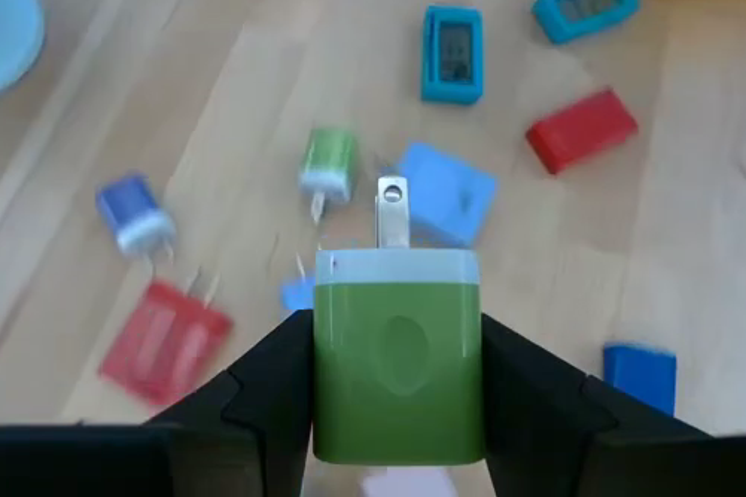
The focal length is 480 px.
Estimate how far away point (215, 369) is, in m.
0.265
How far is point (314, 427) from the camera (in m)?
0.086
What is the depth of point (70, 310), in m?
0.268
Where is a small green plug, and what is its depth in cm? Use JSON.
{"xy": [328, 161], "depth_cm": 26.8}
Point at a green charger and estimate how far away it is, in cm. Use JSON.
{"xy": [395, 366], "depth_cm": 8.3}
